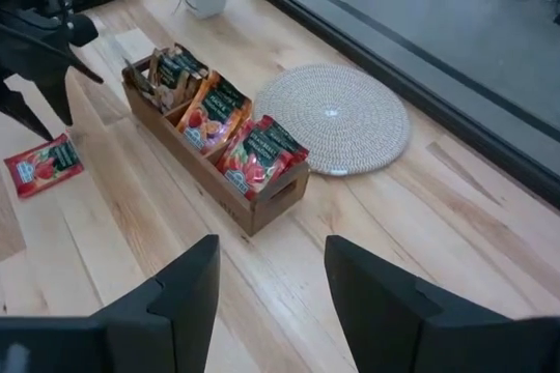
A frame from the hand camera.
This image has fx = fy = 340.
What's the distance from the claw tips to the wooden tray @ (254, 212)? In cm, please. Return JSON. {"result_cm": 20.3}
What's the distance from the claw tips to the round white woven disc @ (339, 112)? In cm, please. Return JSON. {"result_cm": 36.4}
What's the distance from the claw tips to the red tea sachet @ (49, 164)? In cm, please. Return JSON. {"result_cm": 37.4}
